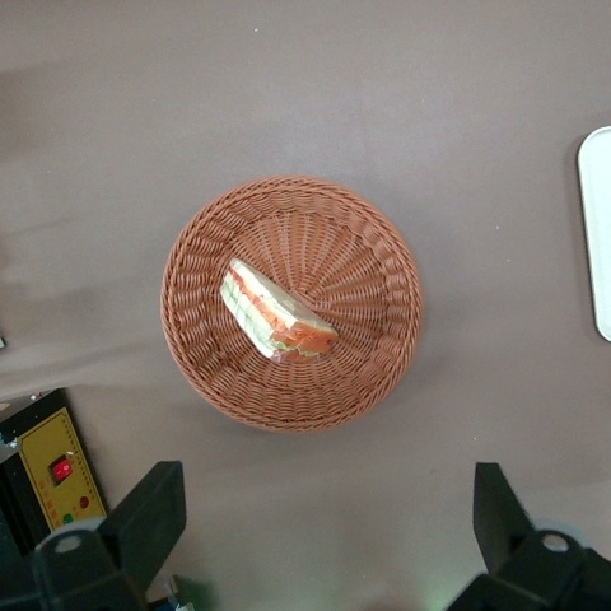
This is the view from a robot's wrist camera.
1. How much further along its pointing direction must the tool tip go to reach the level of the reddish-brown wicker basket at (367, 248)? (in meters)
0.436
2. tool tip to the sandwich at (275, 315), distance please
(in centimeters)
34.7
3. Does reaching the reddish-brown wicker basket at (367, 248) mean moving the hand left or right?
right
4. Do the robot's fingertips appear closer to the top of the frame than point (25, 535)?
yes
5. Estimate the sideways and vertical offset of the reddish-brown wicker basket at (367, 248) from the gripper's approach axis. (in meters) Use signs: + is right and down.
(0.011, -0.056)
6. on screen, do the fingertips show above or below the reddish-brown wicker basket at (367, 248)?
below
